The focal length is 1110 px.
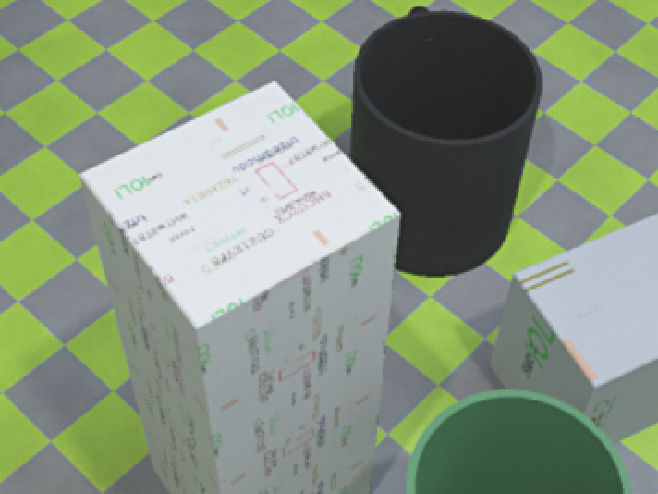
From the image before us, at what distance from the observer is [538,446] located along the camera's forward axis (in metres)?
0.424

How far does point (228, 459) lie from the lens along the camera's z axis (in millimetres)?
384

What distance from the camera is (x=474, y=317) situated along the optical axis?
22.15 inches

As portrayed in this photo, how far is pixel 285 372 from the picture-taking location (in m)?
0.364

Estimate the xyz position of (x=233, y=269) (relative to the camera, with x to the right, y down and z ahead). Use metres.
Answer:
(-0.028, 0.006, 0.323)

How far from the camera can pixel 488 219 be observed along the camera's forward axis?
0.549 metres

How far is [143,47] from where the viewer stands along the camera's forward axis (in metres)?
0.677

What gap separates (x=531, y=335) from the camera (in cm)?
48.8

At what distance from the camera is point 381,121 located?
1.649ft

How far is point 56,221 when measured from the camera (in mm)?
596
